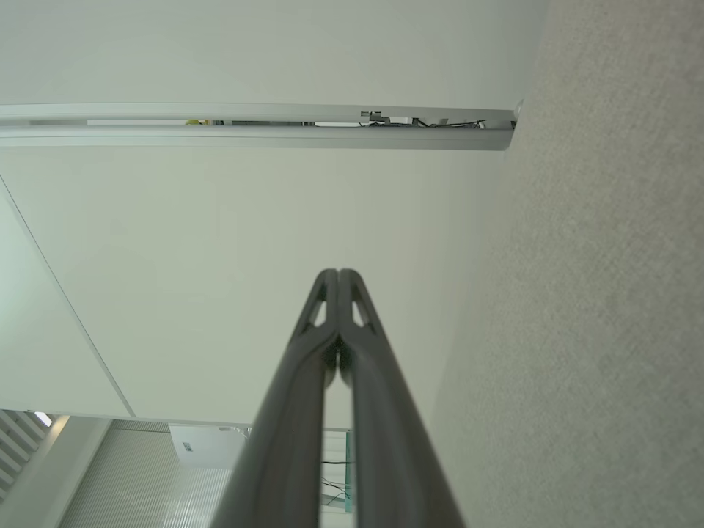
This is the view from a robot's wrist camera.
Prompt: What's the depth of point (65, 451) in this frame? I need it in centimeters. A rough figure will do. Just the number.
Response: 287

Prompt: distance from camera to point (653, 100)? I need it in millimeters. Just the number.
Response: 167

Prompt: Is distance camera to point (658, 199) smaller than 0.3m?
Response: yes

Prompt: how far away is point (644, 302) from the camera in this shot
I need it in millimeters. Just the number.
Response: 171

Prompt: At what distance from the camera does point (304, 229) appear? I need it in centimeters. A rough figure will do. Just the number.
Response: 78

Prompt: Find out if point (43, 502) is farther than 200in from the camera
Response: no

